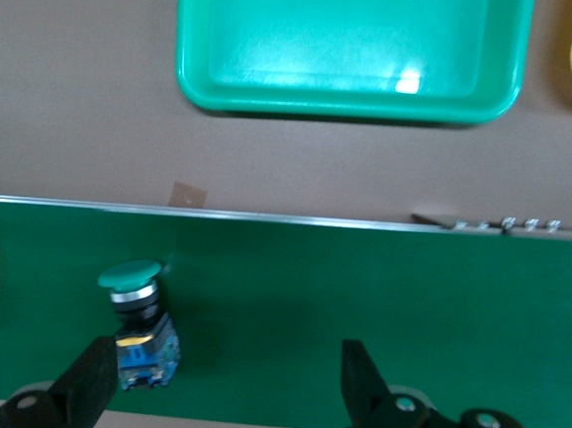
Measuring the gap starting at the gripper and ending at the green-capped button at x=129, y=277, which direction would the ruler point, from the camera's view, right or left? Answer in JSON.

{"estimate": "left"}

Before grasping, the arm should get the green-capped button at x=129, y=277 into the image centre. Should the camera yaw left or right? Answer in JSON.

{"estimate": "left"}

